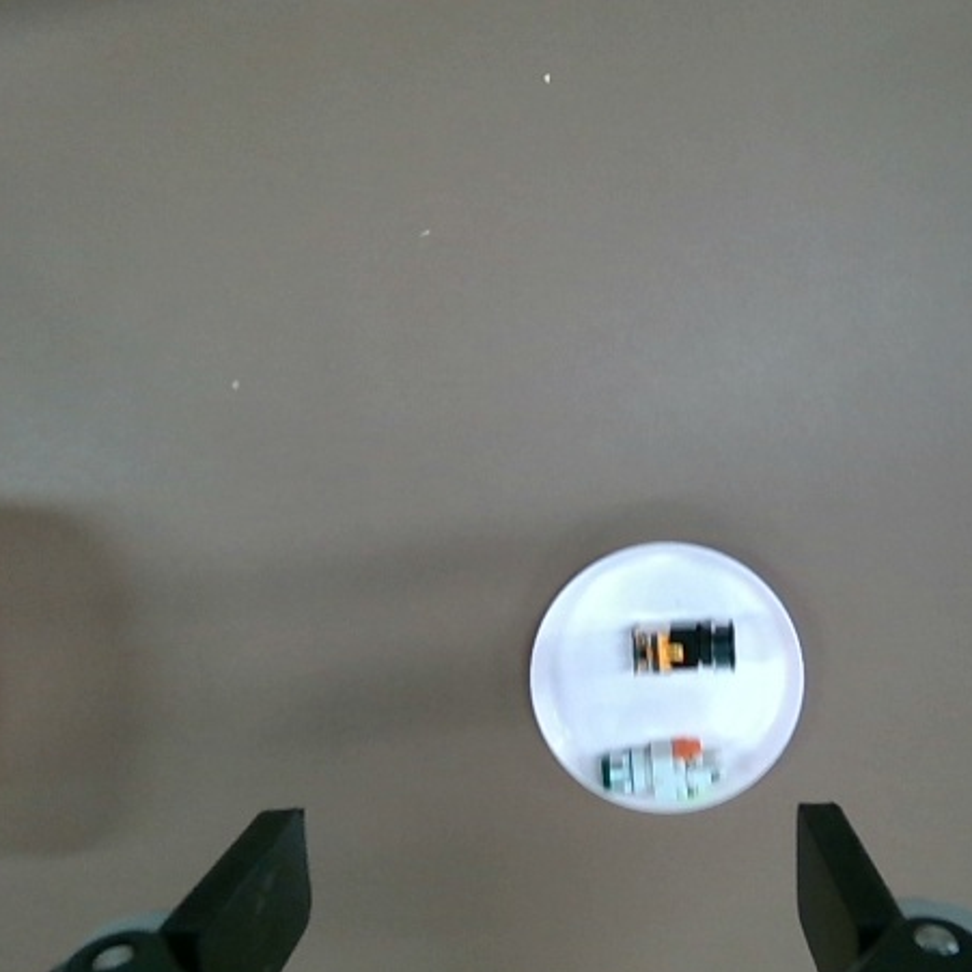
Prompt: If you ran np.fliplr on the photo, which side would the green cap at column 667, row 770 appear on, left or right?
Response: Left.

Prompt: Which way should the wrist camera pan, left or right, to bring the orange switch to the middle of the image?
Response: Right.

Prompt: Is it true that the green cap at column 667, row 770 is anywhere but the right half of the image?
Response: No.

